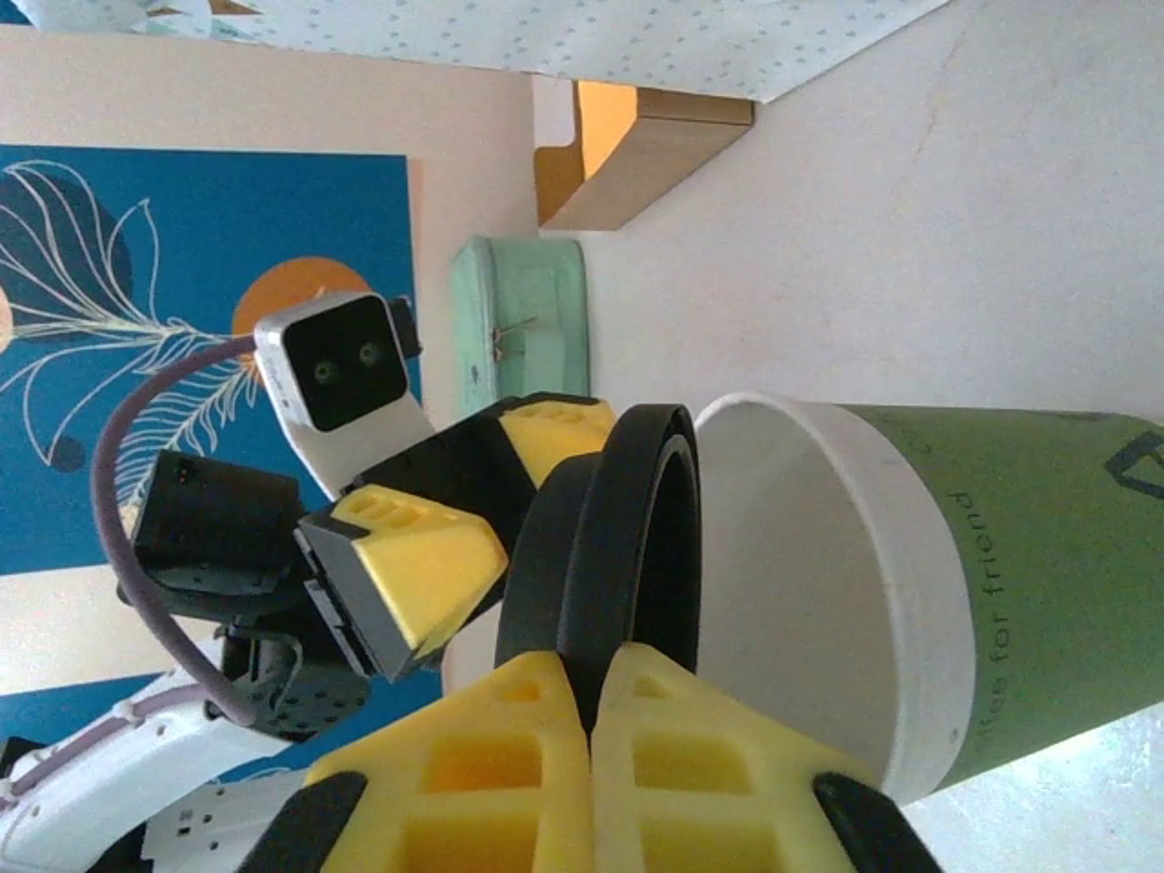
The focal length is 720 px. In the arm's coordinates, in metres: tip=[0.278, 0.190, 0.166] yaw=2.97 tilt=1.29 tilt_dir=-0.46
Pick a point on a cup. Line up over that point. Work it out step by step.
Cup: pixel (935, 581)
Where the gripper would land: (927, 637)
Gap right in the picture ≈ -0.002 m
Gap up in the picture ≈ 0.008 m
Picture right, in the arm's axes = (cos(yaw), sin(yaw)) = (cos(2.97), sin(2.97)) = (-0.985, 0.171)
Picture up, in the arm's axes = (-sin(yaw), cos(yaw)) = (-0.171, -0.985)
Move = gap right * picture right + gap up * picture up = -0.002 * (-0.985, 0.171) + 0.008 * (-0.171, -0.985) = (0.001, -0.008) m
Target = tip + move = (0.278, 0.190) + (0.001, -0.008) = (0.279, 0.182) m
Distance to move = sqrt(0.001^2 + (-0.008)^2) = 0.008 m
Already lined up (within 0.02 m)? 0.008 < 0.02, so yes
